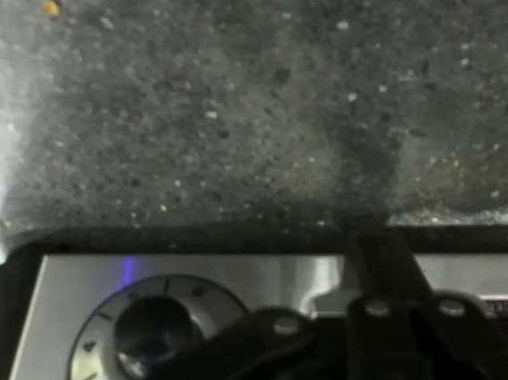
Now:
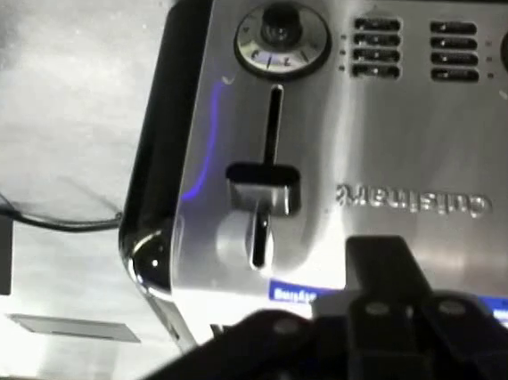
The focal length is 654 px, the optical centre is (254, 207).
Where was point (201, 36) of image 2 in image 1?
[10, 351]
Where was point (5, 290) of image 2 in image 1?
out of view
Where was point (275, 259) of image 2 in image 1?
out of view
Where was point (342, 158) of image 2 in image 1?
out of view
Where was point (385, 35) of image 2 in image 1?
hidden
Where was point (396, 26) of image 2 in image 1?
hidden
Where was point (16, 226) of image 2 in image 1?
out of view
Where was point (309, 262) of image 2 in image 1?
out of view
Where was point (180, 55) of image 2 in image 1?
out of view
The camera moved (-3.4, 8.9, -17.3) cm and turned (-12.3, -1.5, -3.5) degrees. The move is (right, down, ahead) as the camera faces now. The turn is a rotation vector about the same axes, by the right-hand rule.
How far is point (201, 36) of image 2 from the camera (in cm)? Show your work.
In image 1: (10, 351)
Lens distortion: small
With the camera's turn undone = (10, 351) rotated by (12.3, 1.5, 3.5) degrees = (30, 194)
Shift in x = 30 − 201 = -171 px
Pixels from centre = 30 − 254 = -224 px
Depth = (focal length × move right − pixels from centre × move ahead) / shift = (654 × (-3.4) − (-224) × (-17.3)) / (-171) = (-2223.6 − 3875.2) / (-171) = -6098.8 / (-171) = 35.7 cm
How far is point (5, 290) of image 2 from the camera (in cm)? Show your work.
In image 1: out of view, so can't triangulate
Depth ≈ 75.8 cm
